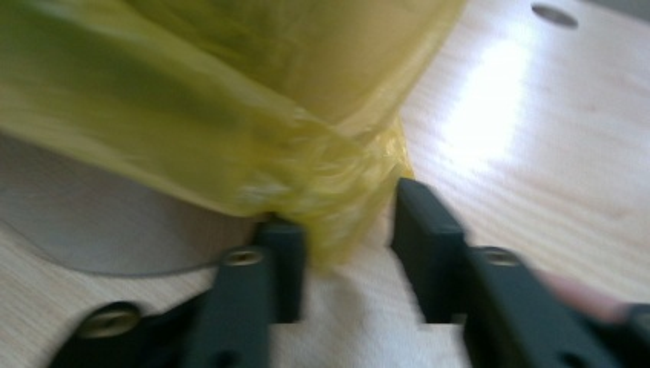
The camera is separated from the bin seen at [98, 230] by 12.4 cm.
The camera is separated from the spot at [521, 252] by 15.2 cm.
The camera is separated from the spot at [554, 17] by 34.6 cm.
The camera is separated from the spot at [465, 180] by 17.4 cm.
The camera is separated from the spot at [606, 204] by 18.2 cm.
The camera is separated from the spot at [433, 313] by 8.0 cm.
